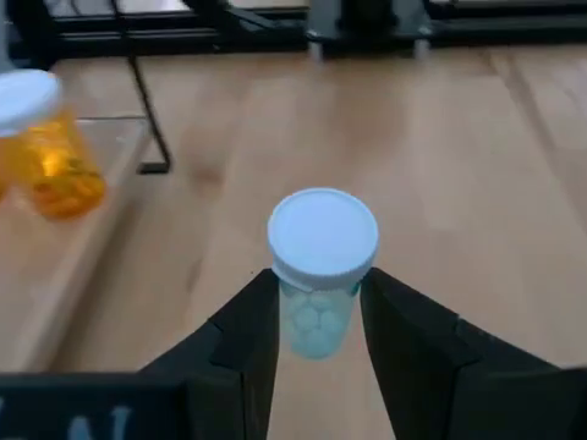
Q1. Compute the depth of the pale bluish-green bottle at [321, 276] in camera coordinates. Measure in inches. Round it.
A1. Roughly 3 in

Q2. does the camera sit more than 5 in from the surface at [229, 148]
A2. Yes

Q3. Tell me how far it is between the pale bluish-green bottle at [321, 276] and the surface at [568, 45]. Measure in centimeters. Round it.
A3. Roughly 45 cm

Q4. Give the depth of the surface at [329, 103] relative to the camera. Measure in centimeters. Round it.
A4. Roughly 36 cm

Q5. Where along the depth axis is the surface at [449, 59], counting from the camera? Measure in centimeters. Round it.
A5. Roughly 39 cm

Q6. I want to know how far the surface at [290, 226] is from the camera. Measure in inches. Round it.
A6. Roughly 4 in

